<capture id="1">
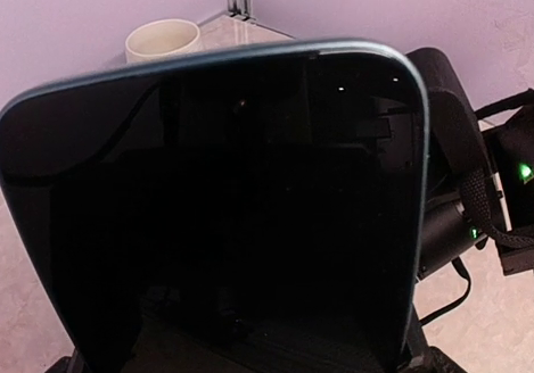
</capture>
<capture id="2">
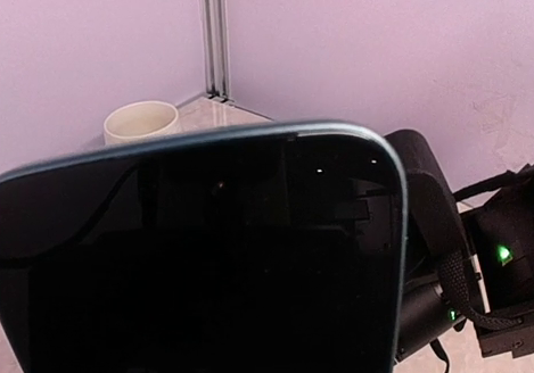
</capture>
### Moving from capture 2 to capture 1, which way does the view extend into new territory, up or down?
Down

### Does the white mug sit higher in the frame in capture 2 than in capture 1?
No

